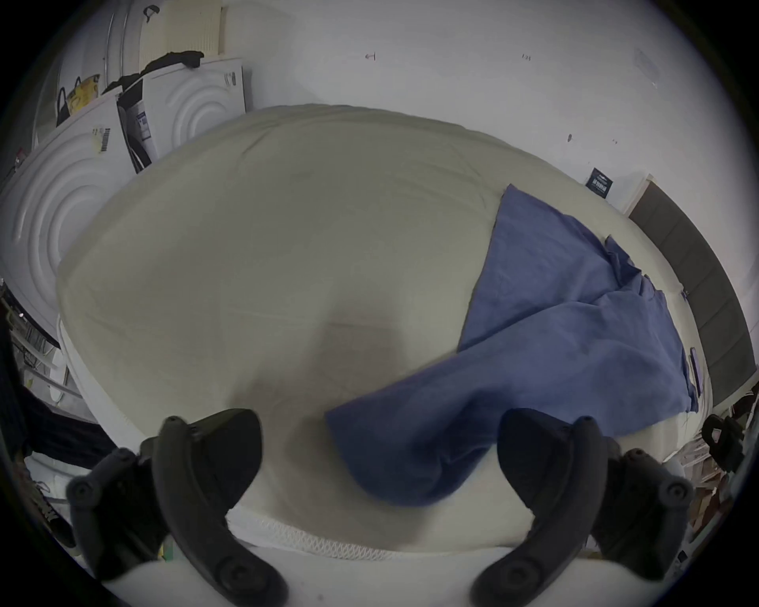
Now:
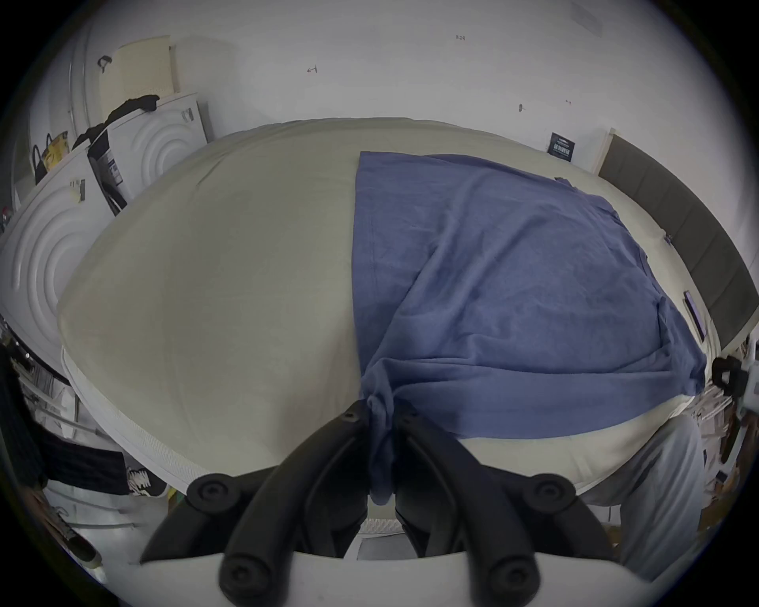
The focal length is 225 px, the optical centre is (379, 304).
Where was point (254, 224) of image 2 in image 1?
[345, 221]
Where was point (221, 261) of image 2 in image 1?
[303, 266]
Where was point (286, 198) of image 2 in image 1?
[379, 195]
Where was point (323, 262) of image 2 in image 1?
[460, 300]
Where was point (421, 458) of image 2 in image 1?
on the gripper
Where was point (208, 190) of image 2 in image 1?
[259, 162]
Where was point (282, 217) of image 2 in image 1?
[383, 220]
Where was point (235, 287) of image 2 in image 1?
[340, 316]
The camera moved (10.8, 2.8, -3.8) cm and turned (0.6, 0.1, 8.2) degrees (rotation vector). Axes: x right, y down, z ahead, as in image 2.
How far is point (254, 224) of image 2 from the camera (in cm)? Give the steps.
In image 1: (345, 221)
Lens distortion: too large to triangulate
Estimated depth ≈ 23.2 cm
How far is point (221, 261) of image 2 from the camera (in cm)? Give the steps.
In image 1: (303, 266)
Lens distortion: too large to triangulate
Estimated depth ≈ 19.8 cm
